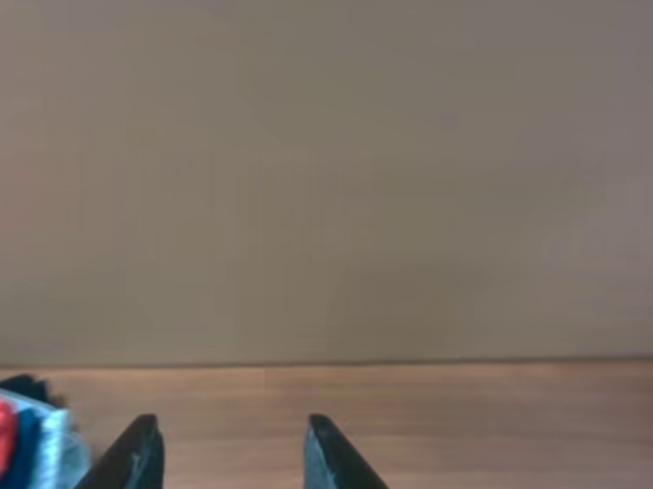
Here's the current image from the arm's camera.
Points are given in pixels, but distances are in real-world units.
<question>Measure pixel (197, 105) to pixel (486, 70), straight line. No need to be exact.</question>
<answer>0.23 meters.</answer>
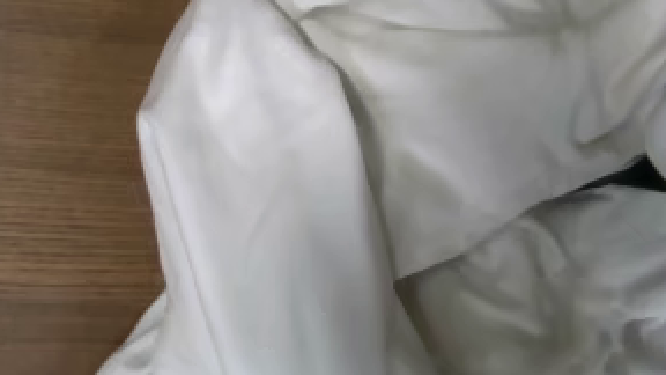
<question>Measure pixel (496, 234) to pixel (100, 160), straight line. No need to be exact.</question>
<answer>0.16 meters.</answer>
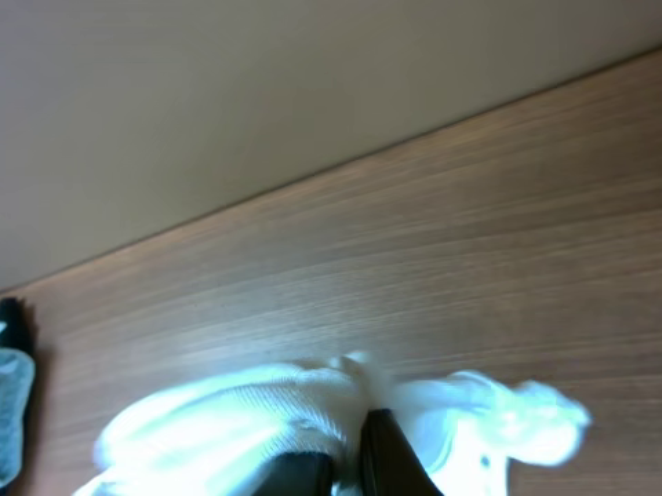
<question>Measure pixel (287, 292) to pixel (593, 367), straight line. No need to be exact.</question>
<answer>0.29 meters.</answer>
